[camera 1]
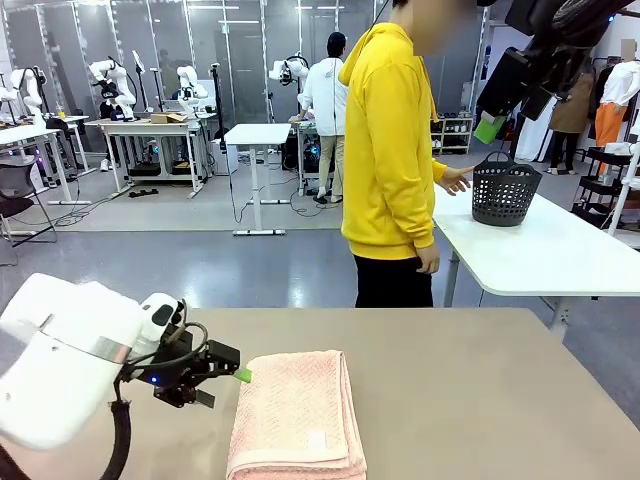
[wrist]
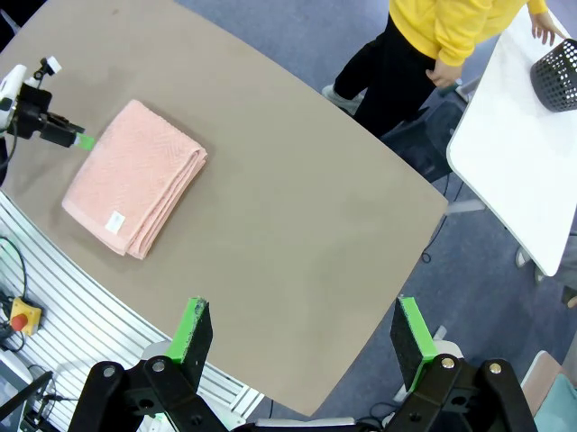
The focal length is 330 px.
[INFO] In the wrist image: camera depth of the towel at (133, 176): 54.8 centimeters
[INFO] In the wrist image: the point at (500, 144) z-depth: 78.2 centimeters
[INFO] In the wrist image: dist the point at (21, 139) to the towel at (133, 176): 35.3 centimeters
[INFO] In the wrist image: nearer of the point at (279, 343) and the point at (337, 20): the point at (279, 343)
